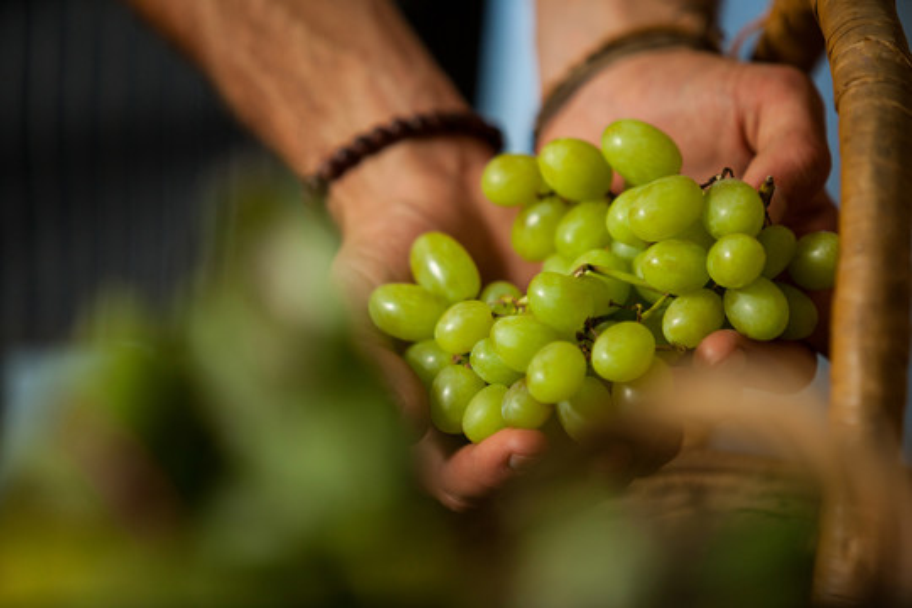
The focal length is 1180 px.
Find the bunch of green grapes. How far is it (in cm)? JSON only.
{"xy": [598, 286], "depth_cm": 39.1}
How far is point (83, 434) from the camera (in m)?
0.24
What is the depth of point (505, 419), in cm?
37.8
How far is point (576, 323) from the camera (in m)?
0.38
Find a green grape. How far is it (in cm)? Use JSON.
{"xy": [406, 311], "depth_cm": 41.9}
